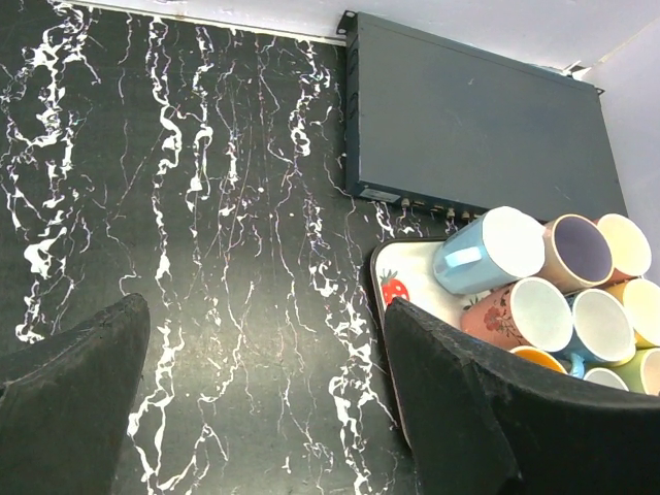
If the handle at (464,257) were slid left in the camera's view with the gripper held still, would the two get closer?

yes

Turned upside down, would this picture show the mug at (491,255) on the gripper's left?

yes

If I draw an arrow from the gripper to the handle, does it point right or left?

right

